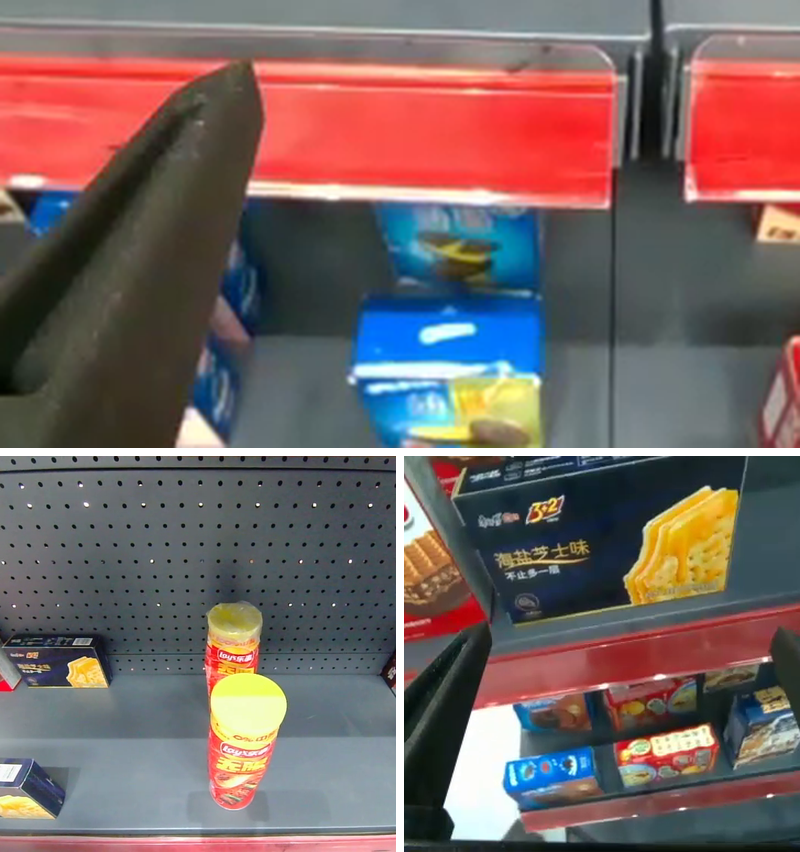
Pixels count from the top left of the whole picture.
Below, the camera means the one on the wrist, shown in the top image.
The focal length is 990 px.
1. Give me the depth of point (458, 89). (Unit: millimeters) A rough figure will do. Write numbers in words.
Two hundred fifty millimetres
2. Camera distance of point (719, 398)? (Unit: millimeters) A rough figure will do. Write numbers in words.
Five hundred eighty-eight millimetres
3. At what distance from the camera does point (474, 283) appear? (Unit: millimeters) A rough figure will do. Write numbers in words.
Six hundred nineteen millimetres
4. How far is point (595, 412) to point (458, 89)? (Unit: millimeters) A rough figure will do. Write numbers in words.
Three hundred ninety-one millimetres
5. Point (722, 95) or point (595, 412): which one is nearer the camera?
Point (722, 95)
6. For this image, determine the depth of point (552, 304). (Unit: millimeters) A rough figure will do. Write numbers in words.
Six hundred thirty-seven millimetres
